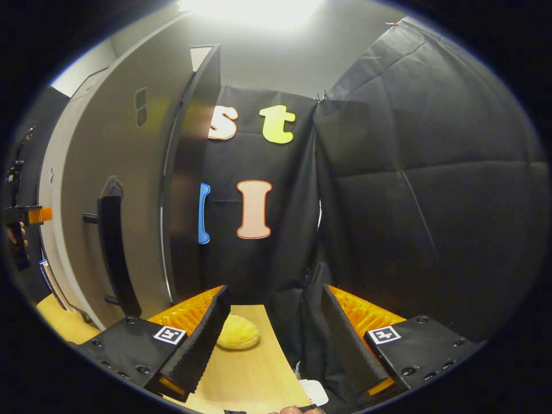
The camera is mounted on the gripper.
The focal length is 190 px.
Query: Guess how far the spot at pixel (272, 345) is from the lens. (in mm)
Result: Roughly 496 millimeters.
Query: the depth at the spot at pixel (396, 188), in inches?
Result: Roughly 13.4 inches.
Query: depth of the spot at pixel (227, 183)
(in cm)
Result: Estimated at 75.9 centimeters.
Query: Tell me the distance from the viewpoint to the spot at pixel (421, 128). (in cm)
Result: 25.0 centimeters.
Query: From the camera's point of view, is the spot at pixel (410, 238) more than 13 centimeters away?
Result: yes
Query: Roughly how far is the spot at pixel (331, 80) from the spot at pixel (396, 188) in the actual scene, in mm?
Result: About 988 millimeters, straight-line.
